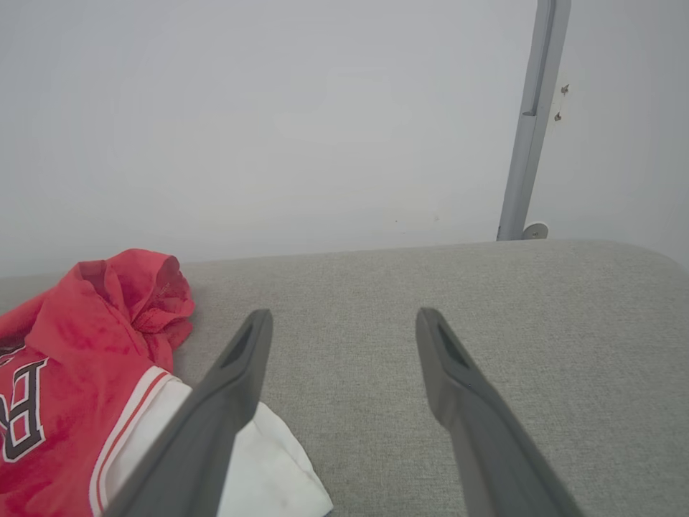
<question>Where along the depth axis is pixel 420,485, counting from the camera?</question>
<answer>Depth: 21.4 cm.</answer>
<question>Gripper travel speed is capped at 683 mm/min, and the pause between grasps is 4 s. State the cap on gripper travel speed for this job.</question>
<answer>683 mm/min</answer>
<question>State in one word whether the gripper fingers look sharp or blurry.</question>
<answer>Blurry</answer>
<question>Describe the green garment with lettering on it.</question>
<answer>The garment is red, not green.</answer>
<question>Find the real distance, not the image one, between the grey metal post at 535,122 and pixel 436,332.</question>
<answer>Best guess: 61.1 cm.</answer>
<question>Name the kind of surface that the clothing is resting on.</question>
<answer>A grey, fabric-like surface</answer>
<question>The grey metal post at 535,122: more than 80 cm from the lens or not? Return a boolean.</question>
<answer>false</answer>
<question>Say whether pixel 280,156 sits closer to the lens than pixel 436,332 does. Return a boolean.</question>
<answer>false</answer>
